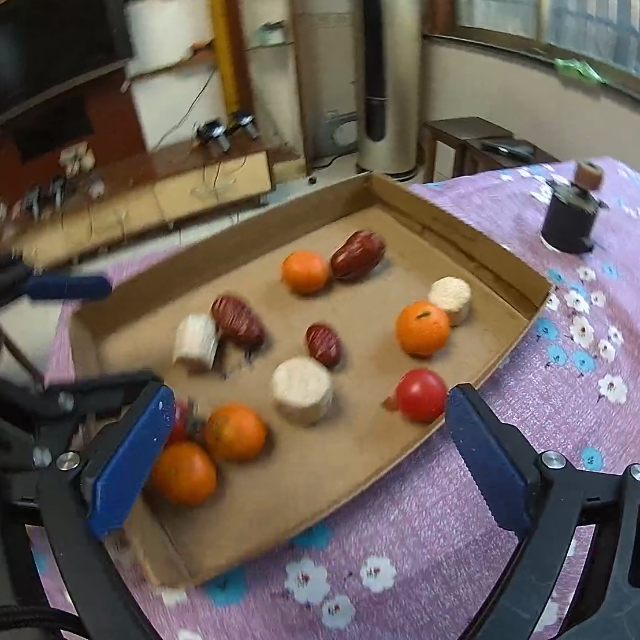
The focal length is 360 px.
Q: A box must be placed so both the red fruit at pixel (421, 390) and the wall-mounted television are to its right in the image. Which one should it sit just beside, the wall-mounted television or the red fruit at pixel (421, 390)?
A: the wall-mounted television
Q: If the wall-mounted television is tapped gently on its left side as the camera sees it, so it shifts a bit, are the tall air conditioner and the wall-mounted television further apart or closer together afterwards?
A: closer together
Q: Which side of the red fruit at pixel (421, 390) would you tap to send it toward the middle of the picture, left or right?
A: right
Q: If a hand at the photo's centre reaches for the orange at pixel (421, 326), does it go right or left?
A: right
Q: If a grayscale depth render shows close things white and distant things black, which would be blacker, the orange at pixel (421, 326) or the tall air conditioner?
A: the tall air conditioner
